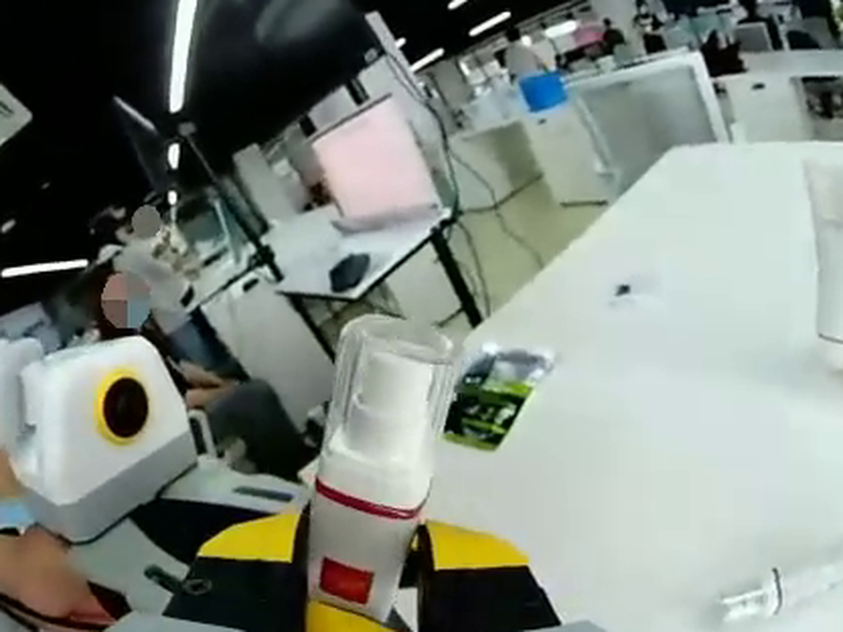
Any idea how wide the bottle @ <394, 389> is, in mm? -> 28 mm.
